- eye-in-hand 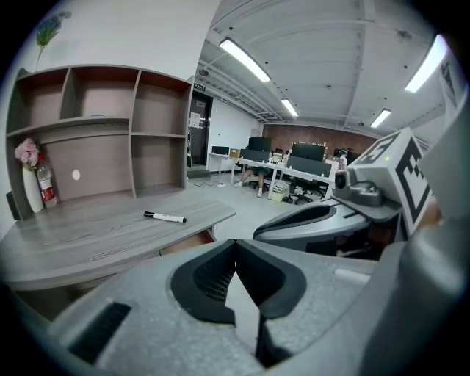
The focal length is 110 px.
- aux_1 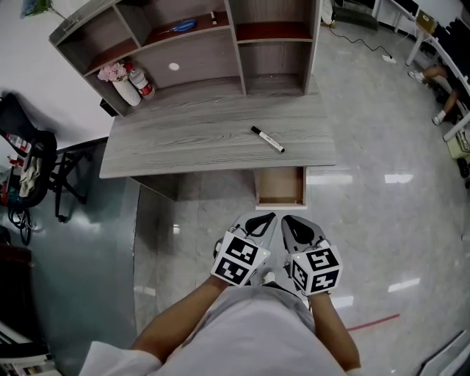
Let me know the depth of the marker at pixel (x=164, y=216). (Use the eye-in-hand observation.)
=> 0.31m.
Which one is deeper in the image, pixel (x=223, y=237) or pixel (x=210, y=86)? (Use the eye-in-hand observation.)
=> Pixel (x=210, y=86).
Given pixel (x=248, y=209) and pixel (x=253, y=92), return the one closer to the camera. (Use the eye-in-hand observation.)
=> Pixel (x=248, y=209).
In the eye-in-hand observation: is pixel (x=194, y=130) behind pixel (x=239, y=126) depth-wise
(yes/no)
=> No.
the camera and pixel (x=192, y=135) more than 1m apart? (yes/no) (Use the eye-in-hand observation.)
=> Yes.
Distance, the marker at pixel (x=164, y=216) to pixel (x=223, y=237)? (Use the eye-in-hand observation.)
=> 1.01m.
